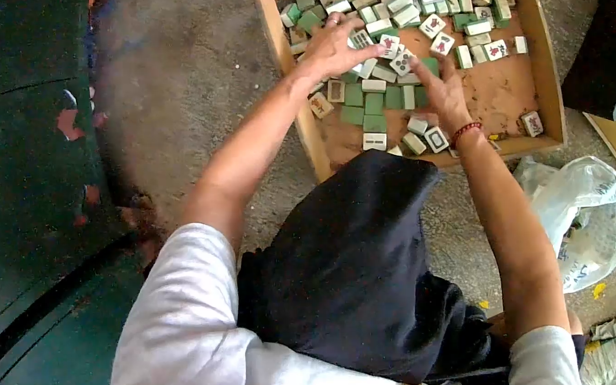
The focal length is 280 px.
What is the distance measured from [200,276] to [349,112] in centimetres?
36.2

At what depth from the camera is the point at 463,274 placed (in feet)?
1.697

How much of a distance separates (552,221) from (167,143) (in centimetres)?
81.3

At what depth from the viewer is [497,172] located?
0.879ft

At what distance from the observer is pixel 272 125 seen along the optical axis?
32.0 cm

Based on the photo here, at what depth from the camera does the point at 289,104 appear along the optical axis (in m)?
0.334

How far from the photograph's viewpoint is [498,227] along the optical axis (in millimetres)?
252

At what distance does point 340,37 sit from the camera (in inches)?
13.66

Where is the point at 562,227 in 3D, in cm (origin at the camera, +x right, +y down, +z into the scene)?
(34.4, 4.6, 26.4)

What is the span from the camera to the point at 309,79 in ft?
1.118

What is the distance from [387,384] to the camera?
16.4 centimetres

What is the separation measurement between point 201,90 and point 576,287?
33.64 inches

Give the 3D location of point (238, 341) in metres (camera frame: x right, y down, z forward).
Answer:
(-0.047, 0.094, 0.159)

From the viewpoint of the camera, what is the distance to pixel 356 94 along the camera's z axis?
448 mm

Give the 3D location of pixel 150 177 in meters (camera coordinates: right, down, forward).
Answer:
(-0.455, -0.045, 0.717)
